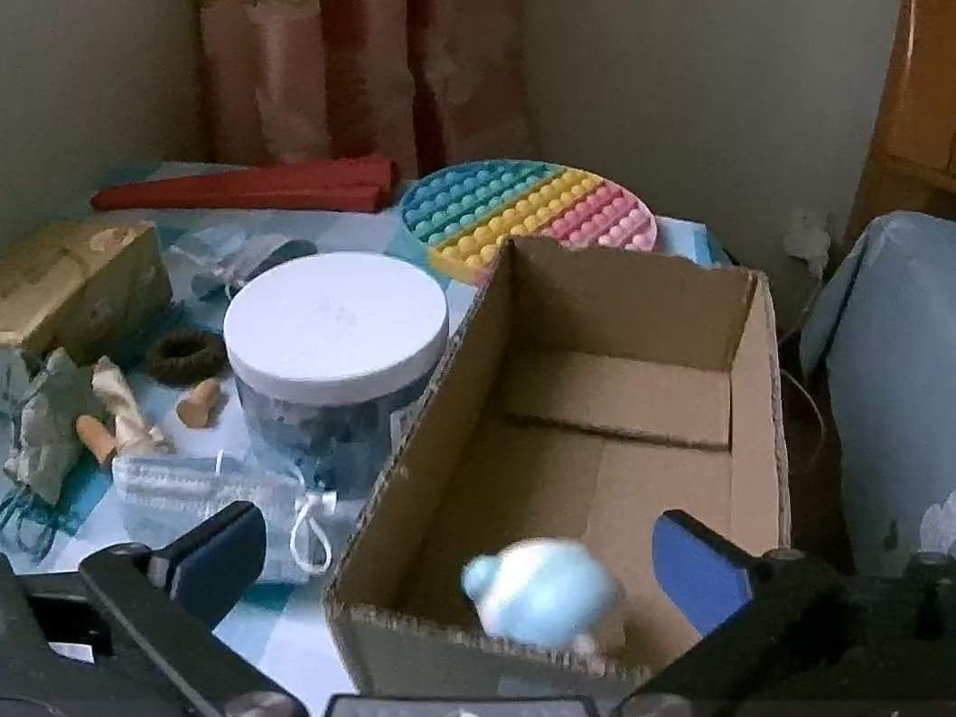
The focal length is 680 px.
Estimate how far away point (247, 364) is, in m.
0.261
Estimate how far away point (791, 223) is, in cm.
115.0
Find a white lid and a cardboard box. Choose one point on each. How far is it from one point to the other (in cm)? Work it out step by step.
White lid: at (326, 329), depth: about 27.8 cm
Cardboard box: at (79, 288), depth: about 32.3 cm
Gap in the image plane: about 15.3 cm
Depth gap = 32.3 - 27.8 = 4.5 cm
Total distance = sqrt(gap in the image plane^2 + depth gap^2) = sqrt(15.3^2 + 4.5^2) = 15.9 cm
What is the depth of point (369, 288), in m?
0.302
